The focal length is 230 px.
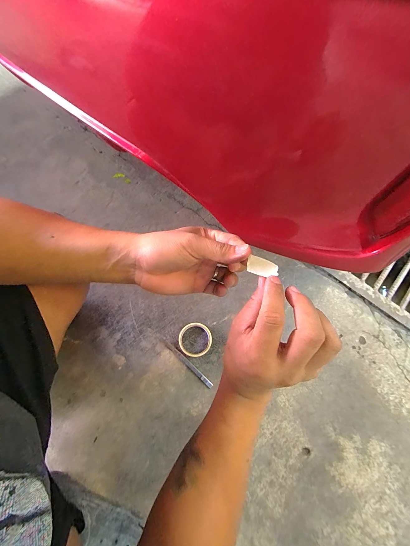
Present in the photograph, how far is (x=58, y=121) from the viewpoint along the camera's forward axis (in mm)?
1018

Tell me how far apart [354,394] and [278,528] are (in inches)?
14.14

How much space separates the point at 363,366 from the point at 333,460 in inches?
9.91

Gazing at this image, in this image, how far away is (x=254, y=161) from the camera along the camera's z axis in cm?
29.2

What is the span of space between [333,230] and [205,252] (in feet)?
0.542

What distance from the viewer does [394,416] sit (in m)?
0.621

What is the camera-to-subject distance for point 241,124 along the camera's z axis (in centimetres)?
28.0

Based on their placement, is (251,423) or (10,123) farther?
(10,123)

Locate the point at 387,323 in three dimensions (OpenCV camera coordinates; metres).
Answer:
(0.578, 0.161, 0.741)

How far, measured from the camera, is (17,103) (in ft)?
3.274

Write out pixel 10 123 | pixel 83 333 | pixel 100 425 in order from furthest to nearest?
pixel 10 123 → pixel 83 333 → pixel 100 425

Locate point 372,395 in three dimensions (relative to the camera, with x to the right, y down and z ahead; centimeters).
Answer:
(45.6, 33.4, 63.7)

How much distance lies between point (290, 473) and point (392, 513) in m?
0.244

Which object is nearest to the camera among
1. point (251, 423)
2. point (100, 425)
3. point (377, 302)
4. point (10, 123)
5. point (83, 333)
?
point (251, 423)

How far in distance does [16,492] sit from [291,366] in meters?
0.276

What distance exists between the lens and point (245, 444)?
257mm

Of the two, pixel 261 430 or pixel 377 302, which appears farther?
pixel 377 302

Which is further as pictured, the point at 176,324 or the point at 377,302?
the point at 377,302

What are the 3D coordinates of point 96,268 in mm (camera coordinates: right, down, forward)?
(-128, -5, 274)

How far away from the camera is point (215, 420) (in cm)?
26.7

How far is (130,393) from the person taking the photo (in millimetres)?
615

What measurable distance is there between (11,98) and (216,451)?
149.6 cm

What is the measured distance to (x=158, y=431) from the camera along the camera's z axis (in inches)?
23.14
